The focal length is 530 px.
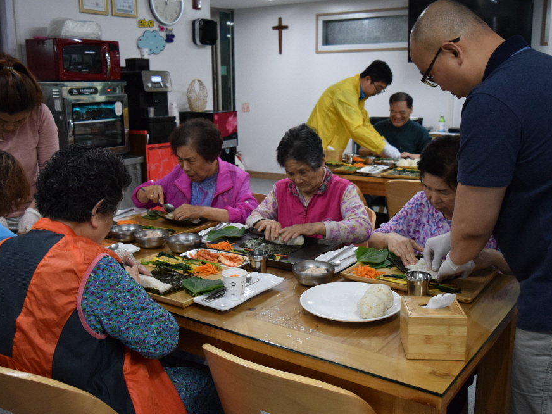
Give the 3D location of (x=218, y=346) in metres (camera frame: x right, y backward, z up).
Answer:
(-0.17, -1.61, -0.42)

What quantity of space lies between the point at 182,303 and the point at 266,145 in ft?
23.4

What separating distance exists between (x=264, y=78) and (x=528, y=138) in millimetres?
7509

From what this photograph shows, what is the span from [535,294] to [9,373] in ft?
3.97

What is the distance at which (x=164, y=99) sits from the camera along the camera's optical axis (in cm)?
499

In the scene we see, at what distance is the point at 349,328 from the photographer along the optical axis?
1.47 meters

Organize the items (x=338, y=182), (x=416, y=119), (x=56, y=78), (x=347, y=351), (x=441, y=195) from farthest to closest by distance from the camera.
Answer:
1. (x=416, y=119)
2. (x=56, y=78)
3. (x=338, y=182)
4. (x=441, y=195)
5. (x=347, y=351)

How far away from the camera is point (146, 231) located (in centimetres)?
238

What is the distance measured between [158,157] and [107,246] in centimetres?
266

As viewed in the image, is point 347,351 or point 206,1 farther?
point 206,1

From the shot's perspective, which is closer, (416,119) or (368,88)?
(368,88)

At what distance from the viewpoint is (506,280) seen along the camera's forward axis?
1798mm

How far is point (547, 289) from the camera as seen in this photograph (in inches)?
50.3

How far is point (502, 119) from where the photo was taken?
122 centimetres

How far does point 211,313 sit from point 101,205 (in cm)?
45

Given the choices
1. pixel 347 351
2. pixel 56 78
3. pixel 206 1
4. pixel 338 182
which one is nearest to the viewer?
pixel 347 351

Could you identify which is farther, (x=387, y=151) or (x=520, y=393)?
(x=387, y=151)

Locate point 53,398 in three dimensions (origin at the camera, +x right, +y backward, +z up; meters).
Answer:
(-0.47, -1.13, -0.40)

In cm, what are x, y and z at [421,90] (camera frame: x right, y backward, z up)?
(201, -735, 161)

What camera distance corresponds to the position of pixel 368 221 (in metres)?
2.34

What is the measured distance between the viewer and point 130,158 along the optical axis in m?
4.60

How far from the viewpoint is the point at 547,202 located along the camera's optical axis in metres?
1.25

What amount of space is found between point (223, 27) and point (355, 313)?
7722 mm
